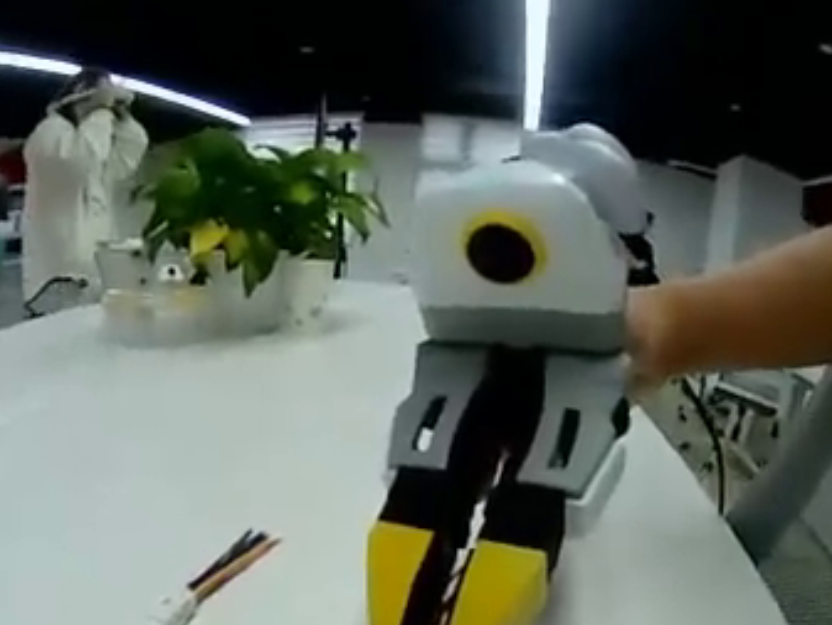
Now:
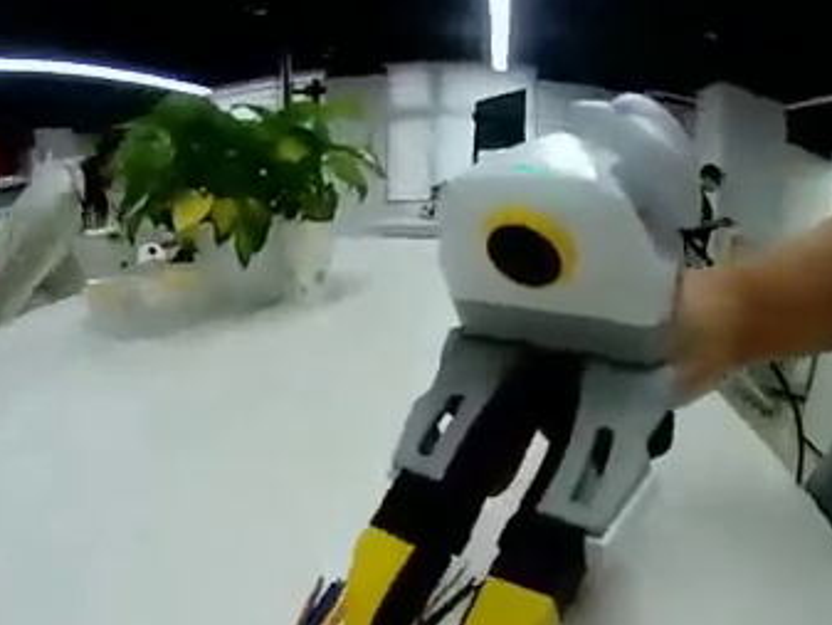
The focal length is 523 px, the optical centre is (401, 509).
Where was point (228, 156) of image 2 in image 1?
[246, 192]
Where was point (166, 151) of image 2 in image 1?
[191, 181]
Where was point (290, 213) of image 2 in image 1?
[296, 250]
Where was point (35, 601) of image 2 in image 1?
[27, 527]
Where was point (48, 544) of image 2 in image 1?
[45, 490]
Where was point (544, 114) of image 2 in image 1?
hidden
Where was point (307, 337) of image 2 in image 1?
[295, 362]
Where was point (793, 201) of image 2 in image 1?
hidden
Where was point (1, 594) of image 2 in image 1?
[0, 520]
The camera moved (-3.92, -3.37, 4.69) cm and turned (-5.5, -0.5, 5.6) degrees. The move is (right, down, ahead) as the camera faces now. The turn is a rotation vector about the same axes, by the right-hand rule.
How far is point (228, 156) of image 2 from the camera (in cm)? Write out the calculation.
Match in image 1: (246, 192)
Lens distortion: too large to triangulate
Depth by eye: about 50.5 cm
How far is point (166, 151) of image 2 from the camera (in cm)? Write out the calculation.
Match in image 1: (191, 181)
Lens distortion: too large to triangulate
Depth by eye: about 48.6 cm
